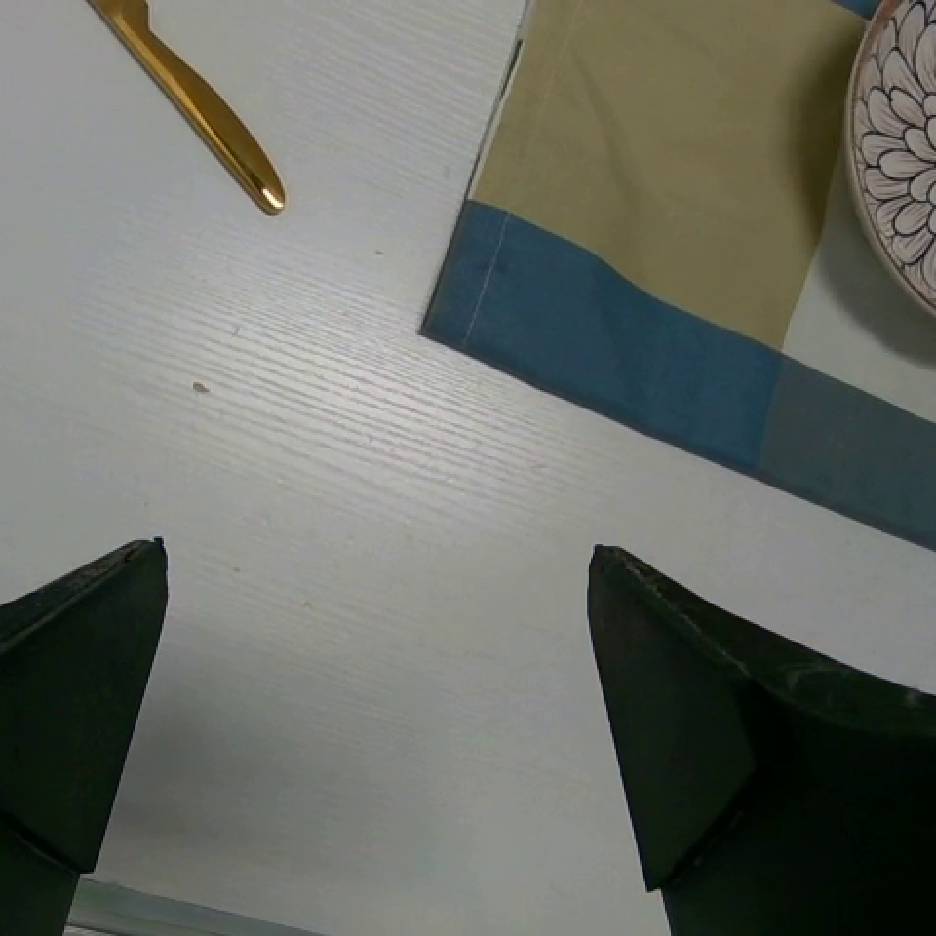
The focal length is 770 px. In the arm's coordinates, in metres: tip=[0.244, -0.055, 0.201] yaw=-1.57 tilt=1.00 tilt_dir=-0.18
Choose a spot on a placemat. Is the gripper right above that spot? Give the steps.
Placemat: pixel (660, 262)
Where the gripper would land: (278, 552)
Offset right in the picture ≈ 0.182 m
Offset up in the picture ≈ 0.141 m
Picture right, in the arm's axes = (cos(yaw), sin(yaw)) = (cos(-1.57), sin(-1.57)) = (0.001, -1.000)
Picture up, in the arm's axes = (-sin(yaw), cos(yaw)) = (1.000, 0.001)
Move = offset right · picture right + offset up · picture up = 0.182 · (0.001, -1.000) + 0.141 · (1.000, 0.001) = (0.141, -0.182) m
New position = tip + move = (0.244, -0.055) + (0.141, -0.182) = (0.385, -0.237) m
Length of the move = √(0.141² + (-0.182)²) = 0.230 m
Lined up (within 0.02 m)? 0.230 ≥ 0.02, so no
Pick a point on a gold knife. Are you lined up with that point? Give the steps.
Gold knife: pixel (201, 106)
Where the gripper would land: (278, 552)
Offset right in the picture ≈ -0.037 m
Offset up in the picture ≈ 0.195 m
Picture right, in the arm's axes = (cos(yaw), sin(yaw)) = (cos(-1.57), sin(-1.57)) = (0.001, -1.000)
Picture up, in the arm's axes = (-sin(yaw), cos(yaw)) = (1.000, 0.001)
Move = offset right · picture right + offset up · picture up = -0.037 · (0.001, -1.000) + 0.195 · (1.000, 0.001) = (0.195, 0.037) m
New position = tip + move = (0.244, -0.055) + (0.195, 0.037) = (0.439, -0.018) m
Length of the move = √(0.195² + 0.037²) = 0.198 m
Lined up (within 0.02 m)? 0.198 ≥ 0.02, so no
